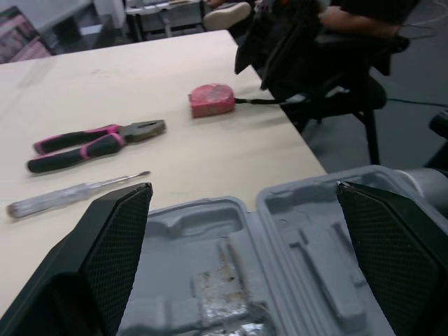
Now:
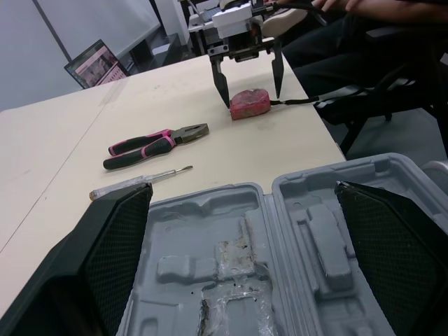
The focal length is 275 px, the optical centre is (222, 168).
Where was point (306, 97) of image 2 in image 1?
[273, 98]
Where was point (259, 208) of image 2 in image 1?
[244, 229]
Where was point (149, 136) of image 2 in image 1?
[90, 131]
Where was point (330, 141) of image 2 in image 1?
[306, 150]
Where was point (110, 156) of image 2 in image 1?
[36, 155]
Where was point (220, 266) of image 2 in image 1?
[203, 308]
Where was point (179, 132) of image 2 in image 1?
[130, 129]
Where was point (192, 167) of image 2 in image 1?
[149, 173]
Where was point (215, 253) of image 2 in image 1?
[194, 288]
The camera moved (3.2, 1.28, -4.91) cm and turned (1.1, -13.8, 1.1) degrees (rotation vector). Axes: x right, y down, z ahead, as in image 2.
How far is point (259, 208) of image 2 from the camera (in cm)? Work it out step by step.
Match in image 1: (244, 229)
Lens distortion: small
Corrected for the turn = (244, 229) rotated by (-1.1, 13.8, -1.1) degrees = (315, 237)
Disparity in x = 315 − 259 = 56 px
Pixels from centre = 315 − 222 = 93 px
Depth = (focal length × move right − pixels from centre × move ahead) ÷ disparity = (275 × 3.2 − 93 × (-4.91)) ÷ 56 = (880 − (-456.63)) ÷ 56 = 1336.63 ÷ 56 = 23.9 cm
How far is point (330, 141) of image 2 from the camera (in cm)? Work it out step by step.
Match in image 1: (306, 150)
Lens distortion: small
Corrected for the turn = (306, 150) rotated by (-1.1, 13.8, -1.1) degrees = (385, 151)
Disparity in x = 385 − 330 = 55 px
Pixels from centre = 385 − 222 = 163 px
Depth = (focal length × move right − pixels from centre × move ahead) ÷ disparity = (275 × 3.2 − 163 × (-4.91)) ÷ 55 = (880 − (-800.33)) ÷ 55 = 1680.33 ÷ 55 = 30.6 cm
